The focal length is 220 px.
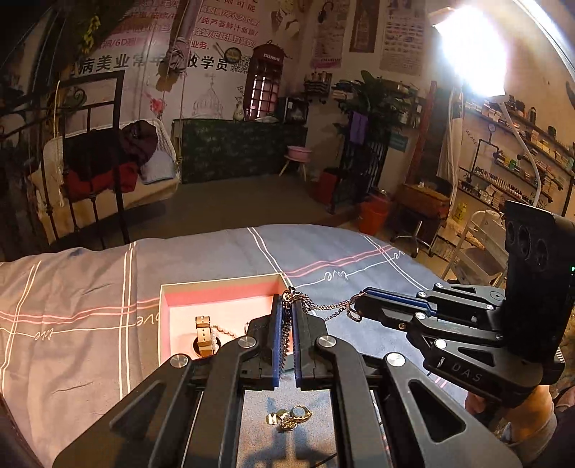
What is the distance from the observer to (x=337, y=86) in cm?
239.1

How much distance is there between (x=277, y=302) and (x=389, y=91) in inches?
116.00

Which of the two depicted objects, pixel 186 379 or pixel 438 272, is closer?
pixel 186 379

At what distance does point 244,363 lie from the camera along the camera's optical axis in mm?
72

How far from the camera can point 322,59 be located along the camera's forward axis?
97.92 inches

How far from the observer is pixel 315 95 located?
2.80 meters

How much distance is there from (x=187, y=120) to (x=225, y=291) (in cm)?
228.0

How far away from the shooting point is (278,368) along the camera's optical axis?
0.07 metres

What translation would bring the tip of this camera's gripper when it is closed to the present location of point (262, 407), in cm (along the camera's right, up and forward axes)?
(-3.0, -16.5, 8.3)

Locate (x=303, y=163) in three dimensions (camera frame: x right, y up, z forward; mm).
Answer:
(222, 1099, 2932)

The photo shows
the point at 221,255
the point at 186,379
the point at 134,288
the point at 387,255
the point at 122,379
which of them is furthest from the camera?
the point at 387,255

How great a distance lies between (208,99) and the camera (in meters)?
2.26

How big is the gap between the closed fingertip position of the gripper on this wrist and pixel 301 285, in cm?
30.2

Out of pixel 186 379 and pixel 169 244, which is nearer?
pixel 186 379

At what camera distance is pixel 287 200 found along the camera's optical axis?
2258 mm

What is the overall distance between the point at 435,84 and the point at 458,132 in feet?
2.16

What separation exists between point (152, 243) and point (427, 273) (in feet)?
2.31

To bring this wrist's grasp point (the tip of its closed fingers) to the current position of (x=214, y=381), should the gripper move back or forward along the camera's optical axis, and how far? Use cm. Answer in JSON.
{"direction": "back", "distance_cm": 7.2}

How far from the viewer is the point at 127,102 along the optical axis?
1566mm

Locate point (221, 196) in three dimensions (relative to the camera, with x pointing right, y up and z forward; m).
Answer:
(-0.668, 0.471, 2.124)

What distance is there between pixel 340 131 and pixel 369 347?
256.3 cm

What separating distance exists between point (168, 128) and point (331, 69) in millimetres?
2419

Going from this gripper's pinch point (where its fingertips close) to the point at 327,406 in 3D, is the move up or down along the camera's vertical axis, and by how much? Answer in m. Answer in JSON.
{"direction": "down", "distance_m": 0.173}

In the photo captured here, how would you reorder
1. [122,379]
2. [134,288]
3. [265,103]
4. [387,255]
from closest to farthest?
[122,379] < [134,288] < [387,255] < [265,103]

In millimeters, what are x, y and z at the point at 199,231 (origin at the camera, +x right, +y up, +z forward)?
(-623, 82, 1488)

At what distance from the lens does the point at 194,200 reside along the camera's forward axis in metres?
1.94

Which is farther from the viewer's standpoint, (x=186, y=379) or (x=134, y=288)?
(x=134, y=288)
